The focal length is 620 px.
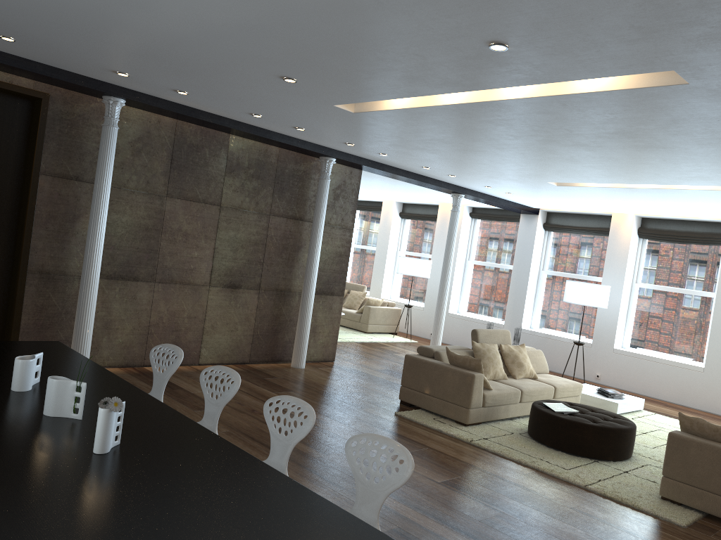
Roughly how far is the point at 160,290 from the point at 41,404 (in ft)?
14.2

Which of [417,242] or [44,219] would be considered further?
[417,242]

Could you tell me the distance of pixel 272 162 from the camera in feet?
26.8

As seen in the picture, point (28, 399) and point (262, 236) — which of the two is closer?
point (28, 399)

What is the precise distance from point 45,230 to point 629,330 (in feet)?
30.5

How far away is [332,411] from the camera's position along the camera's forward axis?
652cm

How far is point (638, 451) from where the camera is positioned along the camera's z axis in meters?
6.62

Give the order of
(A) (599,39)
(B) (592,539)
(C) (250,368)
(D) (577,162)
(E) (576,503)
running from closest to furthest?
(A) (599,39) → (B) (592,539) → (E) (576,503) → (D) (577,162) → (C) (250,368)

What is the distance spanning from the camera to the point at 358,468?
2.98 metres

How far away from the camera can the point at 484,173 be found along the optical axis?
27.9ft

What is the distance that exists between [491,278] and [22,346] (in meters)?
10.2

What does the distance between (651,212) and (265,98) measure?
23.0ft

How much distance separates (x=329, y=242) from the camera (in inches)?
355

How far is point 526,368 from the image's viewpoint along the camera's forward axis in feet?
26.1

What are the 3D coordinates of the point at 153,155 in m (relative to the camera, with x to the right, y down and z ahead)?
(-2.34, -1.29, 7.05)

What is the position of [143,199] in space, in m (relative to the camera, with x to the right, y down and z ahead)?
(-2.44, -0.80, 7.03)

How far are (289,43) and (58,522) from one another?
3.22m

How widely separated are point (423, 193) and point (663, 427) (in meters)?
5.99

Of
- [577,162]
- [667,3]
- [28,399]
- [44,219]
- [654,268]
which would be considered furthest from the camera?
[654,268]

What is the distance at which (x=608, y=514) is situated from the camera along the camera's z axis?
15.5 feet

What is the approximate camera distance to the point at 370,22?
3.56 metres

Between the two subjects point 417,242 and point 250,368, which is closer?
point 250,368

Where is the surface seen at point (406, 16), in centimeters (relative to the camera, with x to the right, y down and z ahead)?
(25, -138, 339)
